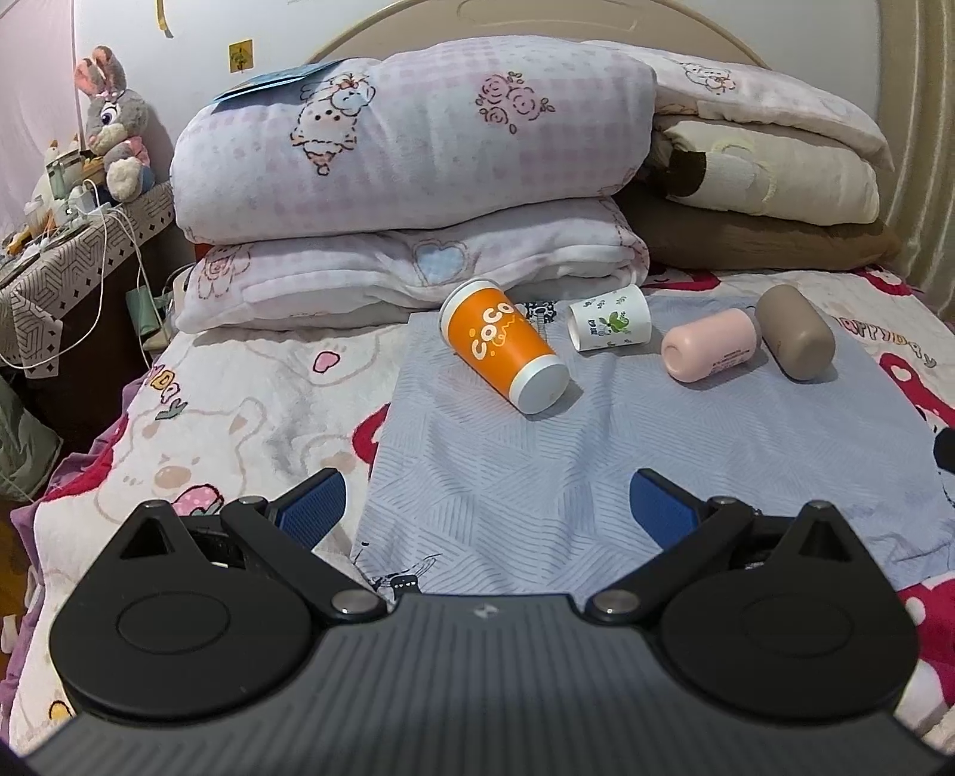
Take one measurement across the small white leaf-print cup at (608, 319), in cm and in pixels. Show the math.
Actual span: about 5.7 cm
Opposite edges: (602, 294), (615, 347)
Span in the image = sqrt((615 - 602)^2 + (347 - 294)^2) = 55 px
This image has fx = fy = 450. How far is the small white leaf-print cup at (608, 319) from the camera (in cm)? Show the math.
Distance from the camera = focal length * actual span / span in the image = 450 * 5.7 / 55 = 46.6 cm
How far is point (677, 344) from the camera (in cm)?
41.4
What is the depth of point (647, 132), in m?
0.468
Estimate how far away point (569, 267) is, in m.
0.537
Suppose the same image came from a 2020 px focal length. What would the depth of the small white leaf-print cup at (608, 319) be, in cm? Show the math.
Distance from the camera = focal length * actual span / span in the image = 2020 * 5.7 / 55 = 209.3 cm
